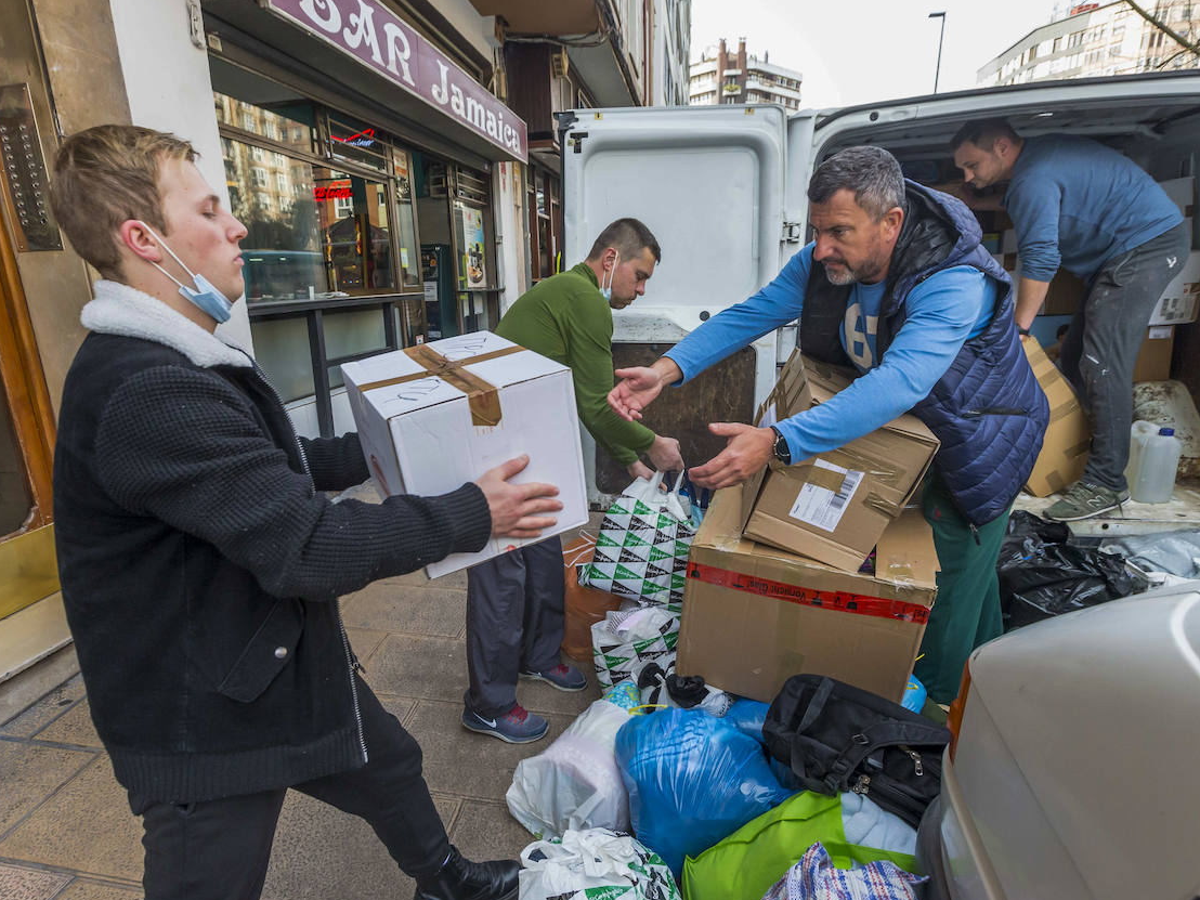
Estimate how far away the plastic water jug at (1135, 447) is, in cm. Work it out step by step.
Edges: (1159, 426), (1130, 488)
True span ~ 38.6 cm
Apparent span = sqrt((1159 - 1130)**2 + (488 - 426)**2) = 68 px
Focal length ~ 700 px
Distance = focal length * true span / apparent span = 700 * 38.6 / 68 = 397.4 cm
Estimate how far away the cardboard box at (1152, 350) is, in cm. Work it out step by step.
Edges: (1156, 326), (1151, 381)
True span ~ 34.5 cm
Apparent span = sqrt((1156 - 1151)**2 + (381 - 326)**2) = 55 px
Distance = focal length * true span / apparent span = 700 * 34.5 / 55 = 439.1 cm
